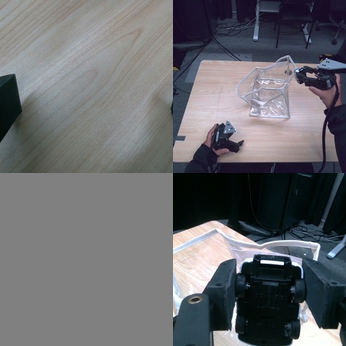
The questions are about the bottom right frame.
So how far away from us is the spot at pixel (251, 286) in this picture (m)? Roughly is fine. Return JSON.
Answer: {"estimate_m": 0.1}
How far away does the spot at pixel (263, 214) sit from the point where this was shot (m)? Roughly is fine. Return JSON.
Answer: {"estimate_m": 1.7}
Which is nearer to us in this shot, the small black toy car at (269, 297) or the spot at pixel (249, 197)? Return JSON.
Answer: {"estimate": "small black toy car at (269, 297)"}
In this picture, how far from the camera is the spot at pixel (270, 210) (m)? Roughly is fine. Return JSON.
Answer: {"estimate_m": 1.6}
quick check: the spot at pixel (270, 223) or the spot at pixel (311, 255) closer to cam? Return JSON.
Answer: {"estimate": "spot at pixel (311, 255)"}
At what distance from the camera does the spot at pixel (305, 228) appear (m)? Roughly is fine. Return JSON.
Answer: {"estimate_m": 2.0}
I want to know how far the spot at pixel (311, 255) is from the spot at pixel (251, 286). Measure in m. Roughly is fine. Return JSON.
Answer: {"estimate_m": 0.2}
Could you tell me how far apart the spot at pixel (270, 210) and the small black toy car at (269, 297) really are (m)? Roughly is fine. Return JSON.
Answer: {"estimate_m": 1.6}
